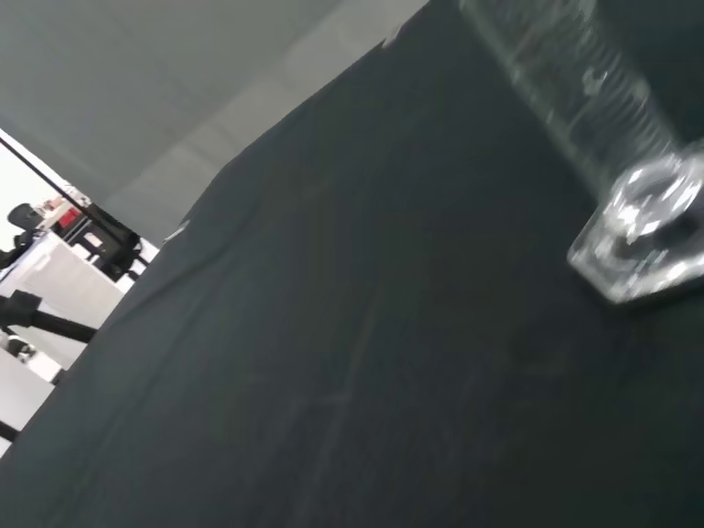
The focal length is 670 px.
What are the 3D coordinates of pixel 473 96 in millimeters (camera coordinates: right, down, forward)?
(75, -107, 425)

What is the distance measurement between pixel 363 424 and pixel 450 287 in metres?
0.067

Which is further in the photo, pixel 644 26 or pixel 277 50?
pixel 277 50

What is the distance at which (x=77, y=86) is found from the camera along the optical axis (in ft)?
6.782

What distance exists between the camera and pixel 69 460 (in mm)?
480

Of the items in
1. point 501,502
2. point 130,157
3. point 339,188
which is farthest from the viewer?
point 130,157

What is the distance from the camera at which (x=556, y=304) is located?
0.732 feet

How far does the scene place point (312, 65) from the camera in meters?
1.791

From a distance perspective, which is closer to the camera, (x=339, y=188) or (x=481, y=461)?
(x=481, y=461)

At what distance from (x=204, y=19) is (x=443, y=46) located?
1393 millimetres

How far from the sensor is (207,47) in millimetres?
1847

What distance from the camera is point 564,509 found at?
0.166 metres

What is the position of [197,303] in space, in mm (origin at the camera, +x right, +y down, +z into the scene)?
(-126, 31, 540)

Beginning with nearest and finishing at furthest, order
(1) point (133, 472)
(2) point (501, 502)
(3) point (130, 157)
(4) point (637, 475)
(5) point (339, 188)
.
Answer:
(4) point (637, 475) < (2) point (501, 502) < (1) point (133, 472) < (5) point (339, 188) < (3) point (130, 157)

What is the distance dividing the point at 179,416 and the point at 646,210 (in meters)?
0.283

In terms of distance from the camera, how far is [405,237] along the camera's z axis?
0.346m

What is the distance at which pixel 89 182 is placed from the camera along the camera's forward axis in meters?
2.343

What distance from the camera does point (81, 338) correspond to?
77.0cm

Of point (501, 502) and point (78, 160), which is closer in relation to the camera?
point (501, 502)

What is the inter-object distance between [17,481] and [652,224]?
1.712 ft

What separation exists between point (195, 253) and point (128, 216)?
1.845m

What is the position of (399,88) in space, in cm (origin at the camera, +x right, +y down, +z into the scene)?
(3.8, -15.0, 57.0)

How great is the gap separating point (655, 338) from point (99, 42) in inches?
80.20
